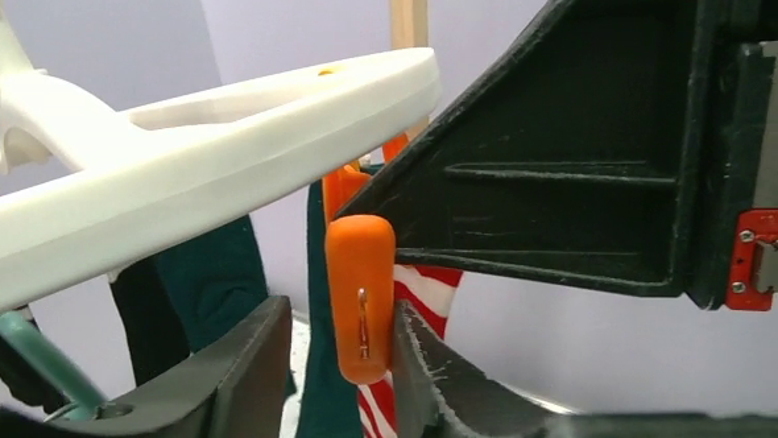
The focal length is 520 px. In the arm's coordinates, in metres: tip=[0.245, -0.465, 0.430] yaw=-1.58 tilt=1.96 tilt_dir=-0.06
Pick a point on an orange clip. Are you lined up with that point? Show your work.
Orange clip: at (360, 298)
Where the gripper would land, going straight down: (340, 310)
Offset right in the image ≈ 0.008 m
Offset up in the image ≈ -0.015 m (measured in the arm's xy plane; from this camera angle, the point appears above the landing spot)
Image right, in the arm's axes = (cos(yaw), sin(yaw)) = (cos(-1.58), sin(-1.58)) = (-0.009, -1.000)
Image up, in the arm's axes = (-sin(yaw), cos(yaw)) = (1.000, -0.009)
Move = offset right × image right + offset up × image up = 0.008 × (-0.009, -1.000) + (-0.015) × (1.000, -0.009) = (-0.015, -0.008) m
New position = tip + move = (0.245, -0.465) + (-0.015, -0.008) = (0.230, -0.473) m
Distance to move = √((-0.015)² + (-0.008)²) = 0.017 m
Lined up (within 0.02 m)? 0.017 < 0.02, so yes
